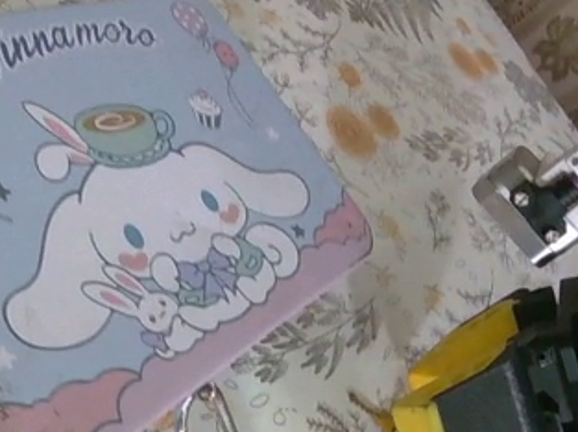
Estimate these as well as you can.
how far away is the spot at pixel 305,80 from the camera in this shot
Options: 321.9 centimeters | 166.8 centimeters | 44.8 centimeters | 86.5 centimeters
44.8 centimeters
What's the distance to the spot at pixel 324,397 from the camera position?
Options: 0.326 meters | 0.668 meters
0.326 meters
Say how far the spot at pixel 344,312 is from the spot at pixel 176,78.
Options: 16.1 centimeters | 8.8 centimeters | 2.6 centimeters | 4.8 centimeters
16.1 centimeters
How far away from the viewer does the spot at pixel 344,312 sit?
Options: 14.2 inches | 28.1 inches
14.2 inches
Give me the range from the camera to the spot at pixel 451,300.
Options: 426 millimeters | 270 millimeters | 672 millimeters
426 millimeters
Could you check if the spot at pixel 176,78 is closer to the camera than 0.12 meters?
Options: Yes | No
No
